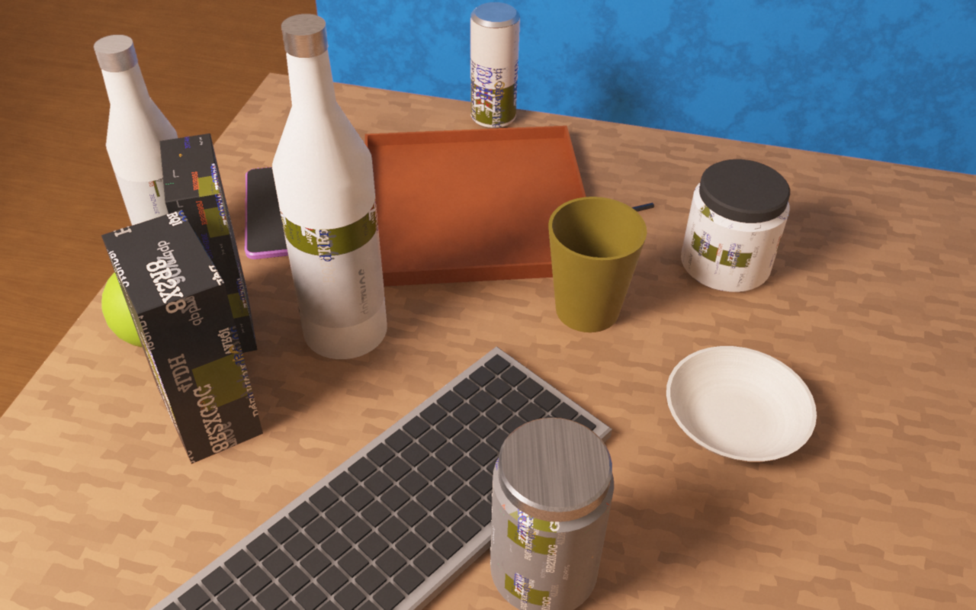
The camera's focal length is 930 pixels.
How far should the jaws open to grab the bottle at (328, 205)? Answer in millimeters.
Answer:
73
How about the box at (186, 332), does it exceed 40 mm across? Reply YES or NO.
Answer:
YES.
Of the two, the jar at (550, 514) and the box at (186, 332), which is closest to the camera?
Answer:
jar
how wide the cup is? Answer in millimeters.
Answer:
71
